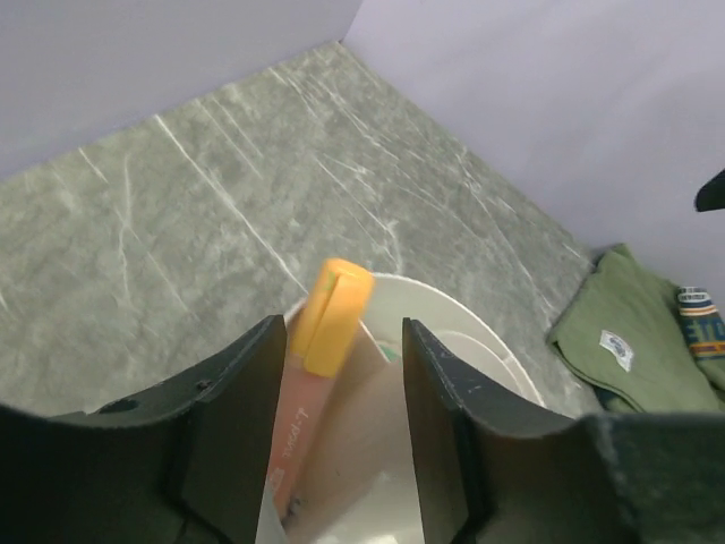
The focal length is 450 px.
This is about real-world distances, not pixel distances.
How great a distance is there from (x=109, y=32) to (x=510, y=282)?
0.385 metres

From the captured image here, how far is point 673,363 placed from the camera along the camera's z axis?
0.498 m

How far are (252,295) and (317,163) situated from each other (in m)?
0.164

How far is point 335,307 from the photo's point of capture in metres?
0.169

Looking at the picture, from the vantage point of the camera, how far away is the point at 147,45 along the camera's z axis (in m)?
0.281

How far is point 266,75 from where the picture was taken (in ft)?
1.442

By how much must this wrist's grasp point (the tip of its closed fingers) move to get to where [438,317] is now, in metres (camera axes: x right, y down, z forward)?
(0.047, 0.005, 0.087)

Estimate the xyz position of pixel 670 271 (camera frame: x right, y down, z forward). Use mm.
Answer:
(432, -5, 614)

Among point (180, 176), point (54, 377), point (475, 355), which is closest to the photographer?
point (475, 355)

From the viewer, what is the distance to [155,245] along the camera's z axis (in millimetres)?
270

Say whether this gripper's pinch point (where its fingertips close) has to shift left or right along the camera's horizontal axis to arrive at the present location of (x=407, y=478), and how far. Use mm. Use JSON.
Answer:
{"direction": "right", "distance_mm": 21}

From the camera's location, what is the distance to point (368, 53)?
599 millimetres

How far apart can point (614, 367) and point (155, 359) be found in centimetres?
40.9

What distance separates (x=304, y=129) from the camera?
41.9cm

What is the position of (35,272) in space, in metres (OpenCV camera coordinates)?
(-0.167, -0.001, 0.225)

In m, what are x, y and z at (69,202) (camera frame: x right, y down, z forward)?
(-0.170, -0.042, 0.257)

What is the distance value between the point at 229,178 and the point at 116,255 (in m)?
0.109

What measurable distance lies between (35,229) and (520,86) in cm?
53.4

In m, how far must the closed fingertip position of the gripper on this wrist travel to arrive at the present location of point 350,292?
0.025

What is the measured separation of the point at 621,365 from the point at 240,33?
470mm

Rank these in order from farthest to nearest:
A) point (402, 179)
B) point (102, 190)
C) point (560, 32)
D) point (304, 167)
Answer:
1. point (560, 32)
2. point (402, 179)
3. point (304, 167)
4. point (102, 190)

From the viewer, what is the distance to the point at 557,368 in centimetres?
40.8

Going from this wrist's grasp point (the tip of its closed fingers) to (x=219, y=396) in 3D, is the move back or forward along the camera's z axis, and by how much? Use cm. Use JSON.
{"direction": "back", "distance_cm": 6.9}

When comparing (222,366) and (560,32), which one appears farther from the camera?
(560,32)

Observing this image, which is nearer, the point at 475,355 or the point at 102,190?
the point at 475,355

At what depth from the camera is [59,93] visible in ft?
0.801

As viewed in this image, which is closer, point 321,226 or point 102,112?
point 102,112
